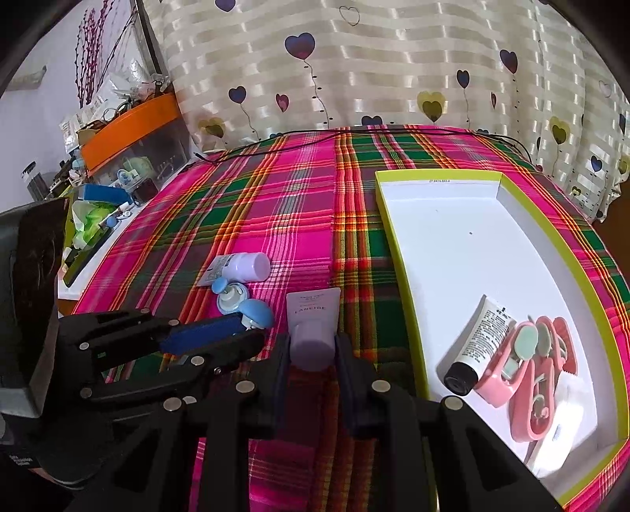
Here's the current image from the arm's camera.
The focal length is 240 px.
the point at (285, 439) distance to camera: 111 millimeters
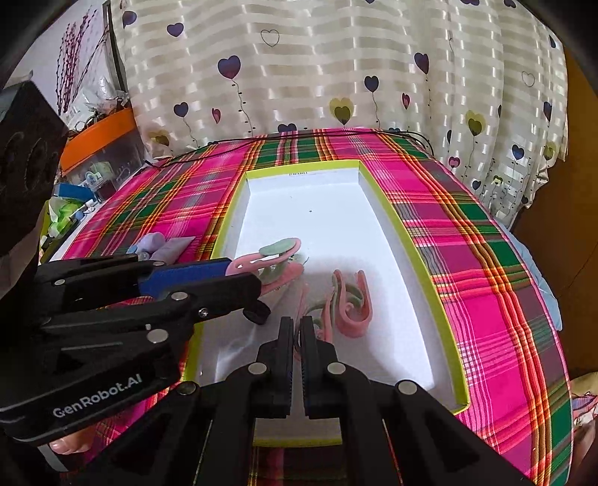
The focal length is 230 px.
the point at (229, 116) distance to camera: 508 millimeters
